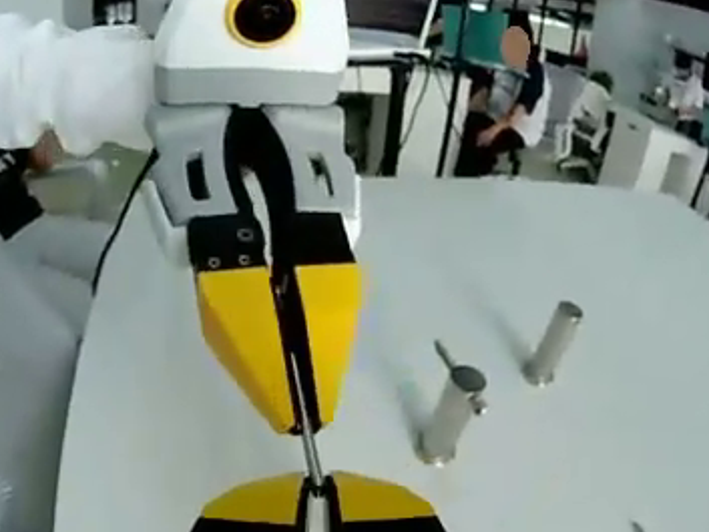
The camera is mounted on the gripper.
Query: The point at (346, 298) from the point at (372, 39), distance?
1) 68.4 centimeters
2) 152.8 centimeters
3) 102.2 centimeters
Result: 1) 68.4 centimeters
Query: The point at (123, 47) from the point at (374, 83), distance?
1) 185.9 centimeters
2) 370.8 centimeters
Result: 1) 185.9 centimeters
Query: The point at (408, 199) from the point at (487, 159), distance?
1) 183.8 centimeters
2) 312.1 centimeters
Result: 1) 183.8 centimeters
